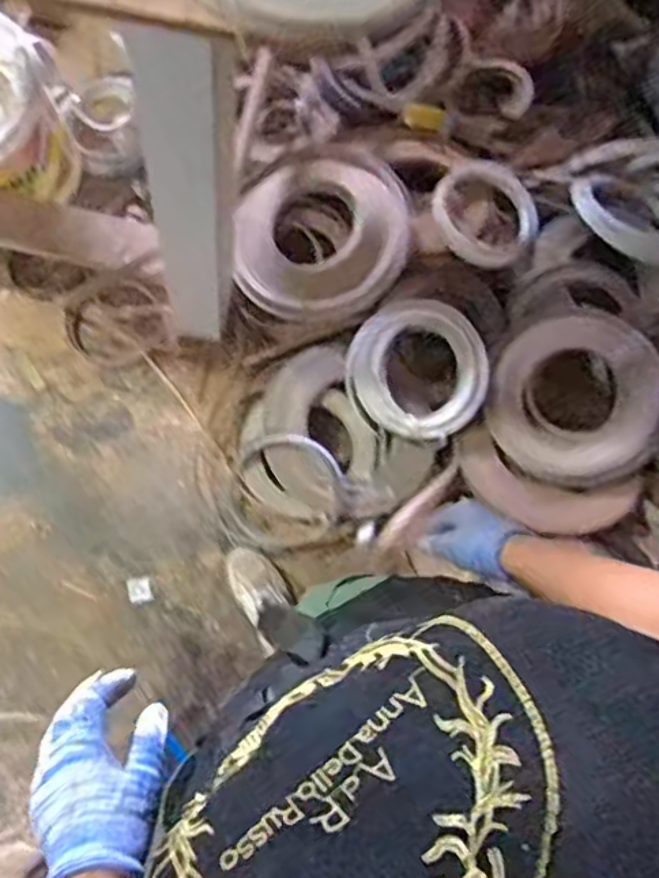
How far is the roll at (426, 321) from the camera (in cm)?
139.6
